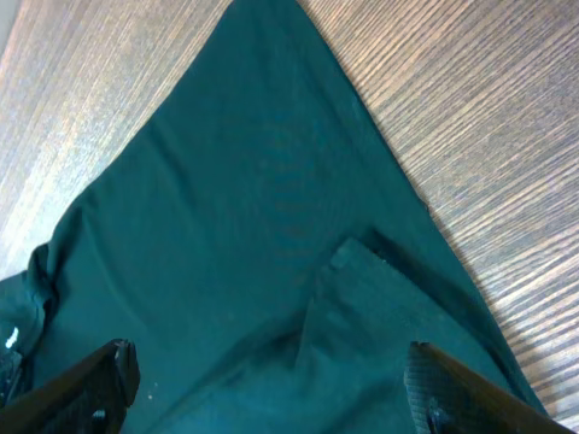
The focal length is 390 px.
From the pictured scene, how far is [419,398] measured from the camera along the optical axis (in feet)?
0.299

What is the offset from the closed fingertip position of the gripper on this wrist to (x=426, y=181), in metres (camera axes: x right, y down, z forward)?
(0.078, -0.054, 0.120)

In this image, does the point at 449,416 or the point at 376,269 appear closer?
the point at 449,416

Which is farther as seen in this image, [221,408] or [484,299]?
[221,408]

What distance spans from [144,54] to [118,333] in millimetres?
254

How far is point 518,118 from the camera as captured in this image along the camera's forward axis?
19.1 centimetres

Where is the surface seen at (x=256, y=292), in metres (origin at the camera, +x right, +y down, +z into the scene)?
(-0.024, 0.054, 0.278)

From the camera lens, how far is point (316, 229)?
249 mm

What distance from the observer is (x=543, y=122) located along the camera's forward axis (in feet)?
0.611

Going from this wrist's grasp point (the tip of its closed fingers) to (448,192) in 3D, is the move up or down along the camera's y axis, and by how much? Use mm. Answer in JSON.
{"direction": "up", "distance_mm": 48}

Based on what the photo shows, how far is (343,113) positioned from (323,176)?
3.9 cm

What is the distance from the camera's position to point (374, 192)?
0.751 feet

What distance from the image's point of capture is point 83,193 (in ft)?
1.230

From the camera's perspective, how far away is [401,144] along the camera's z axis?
22.0 cm

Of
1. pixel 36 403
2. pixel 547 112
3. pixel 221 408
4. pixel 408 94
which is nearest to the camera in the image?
pixel 36 403

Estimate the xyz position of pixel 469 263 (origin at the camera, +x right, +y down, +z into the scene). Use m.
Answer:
(0.094, 0.024, 0.207)

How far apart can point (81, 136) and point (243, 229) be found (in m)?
0.212

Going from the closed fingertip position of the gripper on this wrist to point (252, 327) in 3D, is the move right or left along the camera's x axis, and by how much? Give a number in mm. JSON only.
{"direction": "left", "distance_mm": 22}

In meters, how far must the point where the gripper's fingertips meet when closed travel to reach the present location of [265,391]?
0.206

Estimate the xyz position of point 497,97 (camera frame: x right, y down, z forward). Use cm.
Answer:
(10.2, -5.9, 19.5)

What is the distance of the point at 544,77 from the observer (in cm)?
18.5

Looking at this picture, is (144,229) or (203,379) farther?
(144,229)

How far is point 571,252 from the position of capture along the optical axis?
18.5 centimetres

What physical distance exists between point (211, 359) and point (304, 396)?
8.3 centimetres

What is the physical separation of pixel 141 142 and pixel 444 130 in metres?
0.238

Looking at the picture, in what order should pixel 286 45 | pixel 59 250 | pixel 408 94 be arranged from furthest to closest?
1. pixel 59 250
2. pixel 286 45
3. pixel 408 94

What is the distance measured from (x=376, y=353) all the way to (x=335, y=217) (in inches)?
3.33
